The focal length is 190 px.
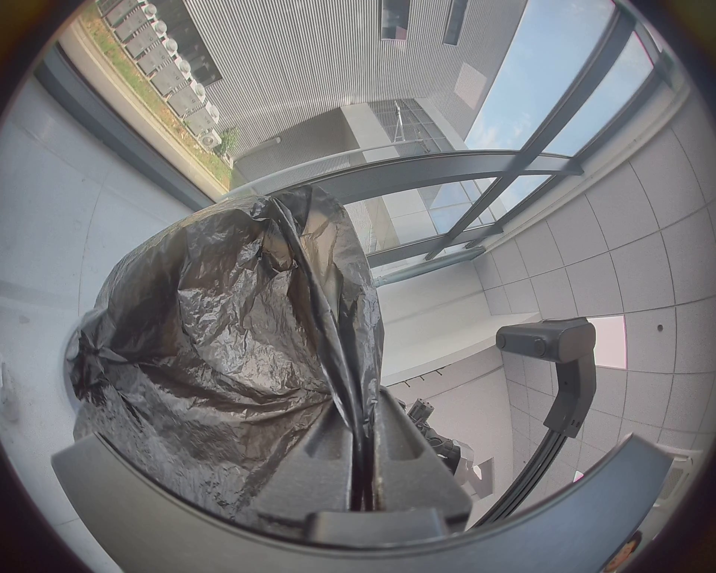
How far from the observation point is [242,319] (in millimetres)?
123
